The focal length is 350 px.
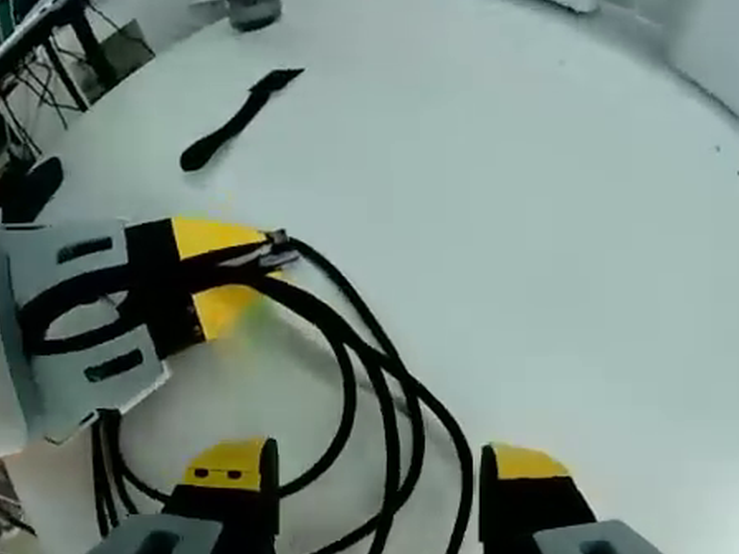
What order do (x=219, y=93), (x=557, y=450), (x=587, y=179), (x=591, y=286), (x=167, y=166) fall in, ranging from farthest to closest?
1. (x=219, y=93)
2. (x=167, y=166)
3. (x=587, y=179)
4. (x=591, y=286)
5. (x=557, y=450)

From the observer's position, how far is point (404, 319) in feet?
0.503

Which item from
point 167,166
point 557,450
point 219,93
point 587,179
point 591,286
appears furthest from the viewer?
point 219,93

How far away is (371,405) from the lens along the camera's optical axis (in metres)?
0.136

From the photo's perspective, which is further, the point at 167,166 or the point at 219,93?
the point at 219,93

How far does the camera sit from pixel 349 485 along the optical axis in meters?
0.121

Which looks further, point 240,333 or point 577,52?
point 577,52

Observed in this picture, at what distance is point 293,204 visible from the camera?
19.0 centimetres

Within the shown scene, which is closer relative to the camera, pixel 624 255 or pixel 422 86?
pixel 624 255

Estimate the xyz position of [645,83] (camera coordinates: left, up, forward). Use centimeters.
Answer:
(-31.9, 22.9, 26.6)

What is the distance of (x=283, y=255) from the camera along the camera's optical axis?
163 mm

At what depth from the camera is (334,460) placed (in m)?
0.126

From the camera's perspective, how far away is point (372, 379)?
13.1 cm

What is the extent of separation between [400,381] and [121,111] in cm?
39.9

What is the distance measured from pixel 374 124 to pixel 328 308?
0.141 meters

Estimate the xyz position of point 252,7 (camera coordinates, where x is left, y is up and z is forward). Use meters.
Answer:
(0.152, 0.335, 0.323)

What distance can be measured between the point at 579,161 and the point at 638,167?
5.8cm

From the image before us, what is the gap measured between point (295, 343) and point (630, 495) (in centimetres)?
17.3

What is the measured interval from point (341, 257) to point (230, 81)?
235 mm

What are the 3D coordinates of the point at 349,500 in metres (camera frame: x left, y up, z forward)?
(0.009, -0.088, 0.117)

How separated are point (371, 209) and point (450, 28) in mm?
282

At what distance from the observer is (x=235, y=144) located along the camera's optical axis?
223 mm

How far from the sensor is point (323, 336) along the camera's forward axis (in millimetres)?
152
